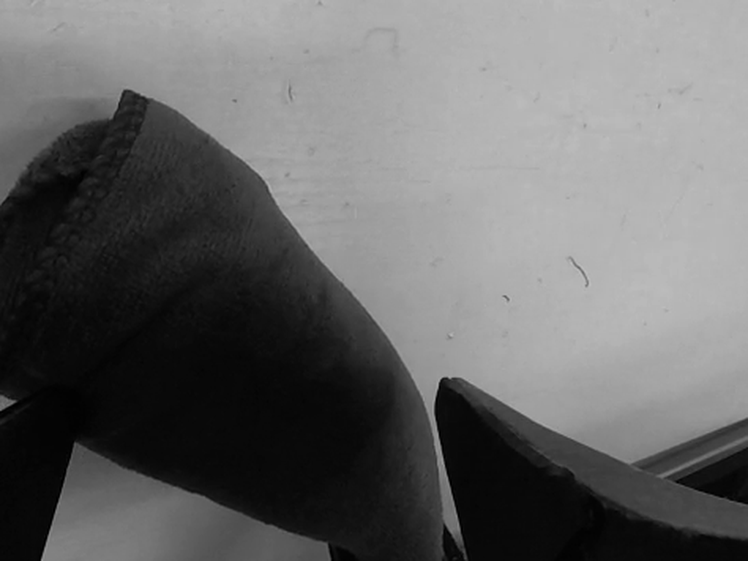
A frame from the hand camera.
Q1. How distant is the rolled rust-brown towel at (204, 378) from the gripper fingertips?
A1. Roughly 2.1 cm.

